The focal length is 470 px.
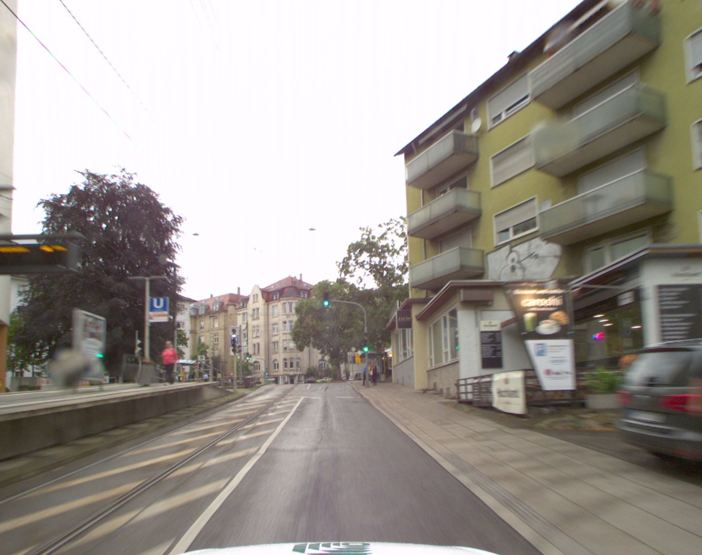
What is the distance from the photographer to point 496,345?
59.9 ft

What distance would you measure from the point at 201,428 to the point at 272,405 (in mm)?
6334

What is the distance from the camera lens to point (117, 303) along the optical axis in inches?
1346

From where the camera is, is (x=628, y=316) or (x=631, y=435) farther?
(x=628, y=316)

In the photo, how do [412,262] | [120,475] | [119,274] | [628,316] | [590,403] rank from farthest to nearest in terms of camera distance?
[119,274]
[412,262]
[628,316]
[590,403]
[120,475]

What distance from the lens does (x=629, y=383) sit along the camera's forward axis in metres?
6.32

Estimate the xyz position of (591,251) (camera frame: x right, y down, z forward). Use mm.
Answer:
(9692, -910, 20269)

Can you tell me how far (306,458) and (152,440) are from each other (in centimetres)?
378

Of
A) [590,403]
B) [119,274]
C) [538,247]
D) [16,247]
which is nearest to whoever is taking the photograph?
[16,247]

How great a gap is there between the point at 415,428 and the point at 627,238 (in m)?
11.9

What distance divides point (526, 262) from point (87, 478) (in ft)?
62.4

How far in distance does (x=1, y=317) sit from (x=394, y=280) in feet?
92.8

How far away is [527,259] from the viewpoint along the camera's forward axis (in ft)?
68.9

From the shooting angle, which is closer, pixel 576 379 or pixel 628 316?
pixel 576 379

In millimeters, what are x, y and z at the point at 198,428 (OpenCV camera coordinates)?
(-3657, 3534, 10708)

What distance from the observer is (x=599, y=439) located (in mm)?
7580

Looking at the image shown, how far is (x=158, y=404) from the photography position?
44.5 ft

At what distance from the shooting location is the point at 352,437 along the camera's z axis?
9271mm

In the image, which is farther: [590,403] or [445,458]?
[590,403]

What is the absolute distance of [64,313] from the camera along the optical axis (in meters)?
35.0

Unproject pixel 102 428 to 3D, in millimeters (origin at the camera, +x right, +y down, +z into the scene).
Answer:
(-5574, 3308, 9906)

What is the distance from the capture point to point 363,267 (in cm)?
3805

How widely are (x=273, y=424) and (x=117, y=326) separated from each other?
30.7m
